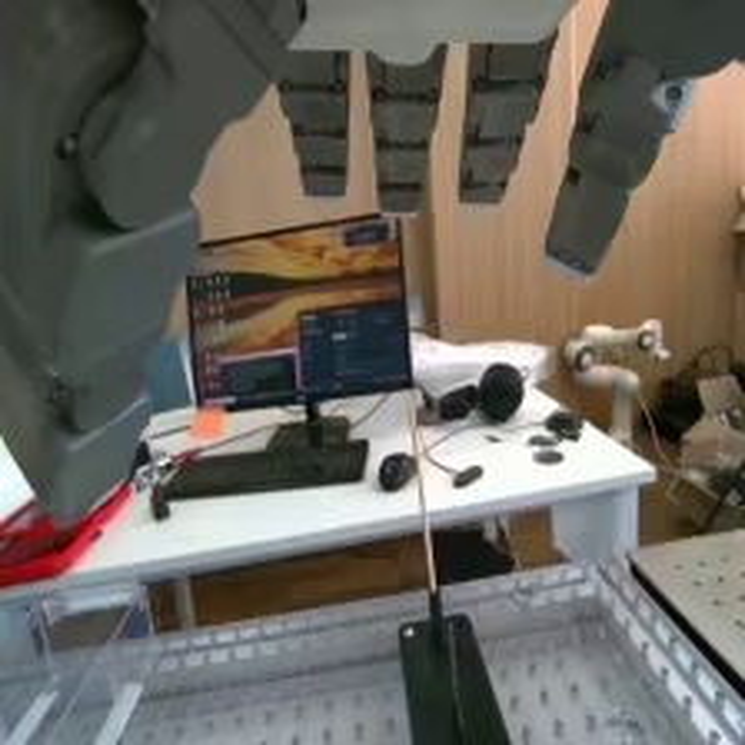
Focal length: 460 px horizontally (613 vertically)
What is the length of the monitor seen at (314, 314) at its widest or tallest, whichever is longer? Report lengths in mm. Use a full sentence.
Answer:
The true length of the monitor seen at (314, 314), not its pixel size, is 530 millimetres.
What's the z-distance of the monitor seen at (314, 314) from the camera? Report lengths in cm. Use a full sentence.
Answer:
The estimated depth of the monitor seen at (314, 314) from the camera is 111.2 centimetres.
